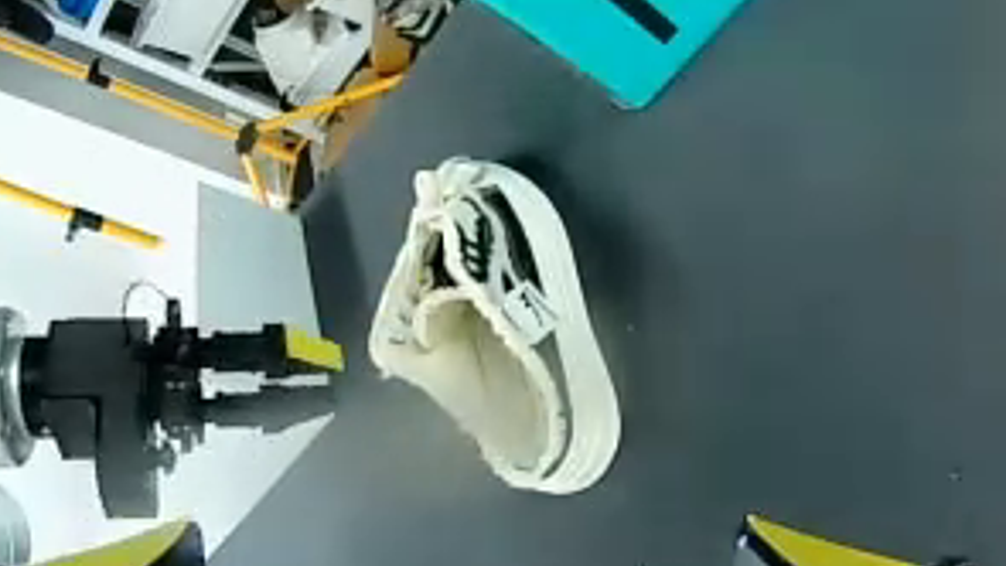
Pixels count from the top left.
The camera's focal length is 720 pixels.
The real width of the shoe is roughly 13.3 centimeters.
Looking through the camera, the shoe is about 42.1 centimeters away.
